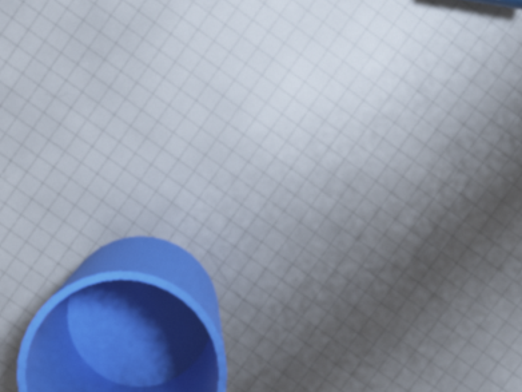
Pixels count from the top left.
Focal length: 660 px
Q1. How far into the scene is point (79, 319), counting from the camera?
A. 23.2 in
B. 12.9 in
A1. B

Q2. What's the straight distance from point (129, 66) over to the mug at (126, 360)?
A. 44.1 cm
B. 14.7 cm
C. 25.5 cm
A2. B

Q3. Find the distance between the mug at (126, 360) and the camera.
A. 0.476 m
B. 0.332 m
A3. B

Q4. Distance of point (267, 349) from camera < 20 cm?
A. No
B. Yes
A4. A

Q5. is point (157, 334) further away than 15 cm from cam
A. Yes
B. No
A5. A

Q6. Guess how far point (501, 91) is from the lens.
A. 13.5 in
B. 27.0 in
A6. A

